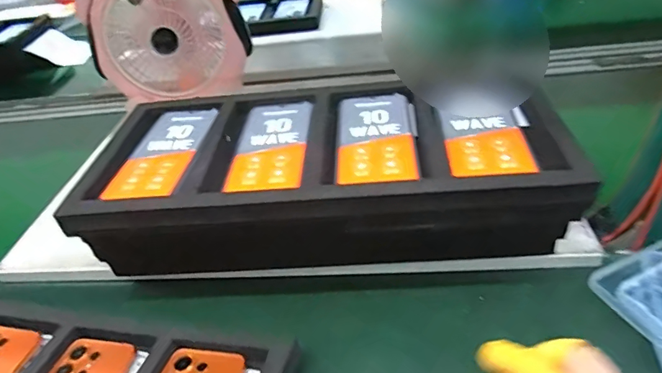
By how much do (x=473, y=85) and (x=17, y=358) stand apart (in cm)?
138.0

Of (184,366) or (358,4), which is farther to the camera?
(358,4)

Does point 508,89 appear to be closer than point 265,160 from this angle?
No

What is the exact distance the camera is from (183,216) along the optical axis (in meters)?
0.417

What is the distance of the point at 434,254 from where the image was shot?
492 millimetres

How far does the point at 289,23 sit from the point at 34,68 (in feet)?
2.240

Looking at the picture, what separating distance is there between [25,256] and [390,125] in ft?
1.540

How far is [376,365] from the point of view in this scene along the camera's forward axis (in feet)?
1.348

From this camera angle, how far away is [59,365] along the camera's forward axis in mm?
439

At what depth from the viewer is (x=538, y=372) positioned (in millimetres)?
249

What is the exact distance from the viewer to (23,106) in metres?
1.001

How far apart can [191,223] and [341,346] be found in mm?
184

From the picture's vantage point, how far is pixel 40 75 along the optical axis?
1187 millimetres

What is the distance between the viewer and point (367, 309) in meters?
0.470

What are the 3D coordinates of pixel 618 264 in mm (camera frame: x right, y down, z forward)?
(274, 74, 435)

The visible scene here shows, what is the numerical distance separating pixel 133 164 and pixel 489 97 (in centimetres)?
124.4

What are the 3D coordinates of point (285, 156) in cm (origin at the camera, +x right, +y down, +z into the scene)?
(-4.7, -3.0, 47.2)

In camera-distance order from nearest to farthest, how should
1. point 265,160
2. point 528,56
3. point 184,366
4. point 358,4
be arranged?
point 184,366, point 265,160, point 358,4, point 528,56

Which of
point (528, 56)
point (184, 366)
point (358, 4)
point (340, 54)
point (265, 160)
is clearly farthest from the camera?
point (528, 56)

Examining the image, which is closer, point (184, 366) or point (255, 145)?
point (184, 366)

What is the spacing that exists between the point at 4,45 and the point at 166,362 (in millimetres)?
1140

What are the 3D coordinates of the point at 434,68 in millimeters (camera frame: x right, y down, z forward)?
(333, -379, 1473)

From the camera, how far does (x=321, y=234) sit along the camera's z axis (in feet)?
1.477
